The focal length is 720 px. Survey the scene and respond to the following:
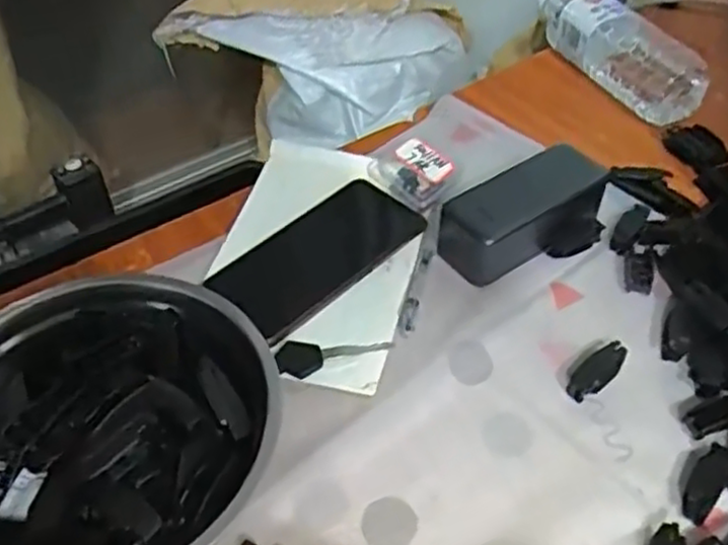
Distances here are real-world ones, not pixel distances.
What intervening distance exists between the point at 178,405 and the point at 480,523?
18.3cm

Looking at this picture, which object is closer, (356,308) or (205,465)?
(205,465)

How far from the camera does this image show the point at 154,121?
1501mm

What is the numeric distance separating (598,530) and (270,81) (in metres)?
0.986

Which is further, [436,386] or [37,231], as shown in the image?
[37,231]

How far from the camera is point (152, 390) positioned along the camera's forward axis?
1.265 feet

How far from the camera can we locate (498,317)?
0.508m

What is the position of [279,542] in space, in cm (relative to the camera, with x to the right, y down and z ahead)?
(-4.8, 15.2, 40.4)

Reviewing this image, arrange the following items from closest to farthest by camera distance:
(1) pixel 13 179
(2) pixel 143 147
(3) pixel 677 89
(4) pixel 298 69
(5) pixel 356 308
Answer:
1. (5) pixel 356 308
2. (3) pixel 677 89
3. (4) pixel 298 69
4. (1) pixel 13 179
5. (2) pixel 143 147

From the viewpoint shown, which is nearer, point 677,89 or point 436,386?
point 436,386

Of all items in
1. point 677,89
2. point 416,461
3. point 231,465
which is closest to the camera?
point 231,465

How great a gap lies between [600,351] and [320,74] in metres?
0.792

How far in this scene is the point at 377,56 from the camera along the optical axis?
1.112 meters

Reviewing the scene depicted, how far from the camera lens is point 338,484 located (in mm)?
425

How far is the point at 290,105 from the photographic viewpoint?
1.214 meters

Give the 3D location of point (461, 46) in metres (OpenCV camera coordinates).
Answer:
(0.160, -0.371, 1.179)

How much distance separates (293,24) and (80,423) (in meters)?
0.880

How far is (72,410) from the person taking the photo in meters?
0.389

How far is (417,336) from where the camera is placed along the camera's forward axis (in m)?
0.496

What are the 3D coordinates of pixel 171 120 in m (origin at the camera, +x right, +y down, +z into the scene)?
(-0.396, -0.314, 1.482)

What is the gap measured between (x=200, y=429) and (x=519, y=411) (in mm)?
200

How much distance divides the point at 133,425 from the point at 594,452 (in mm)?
272

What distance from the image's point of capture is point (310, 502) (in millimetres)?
418
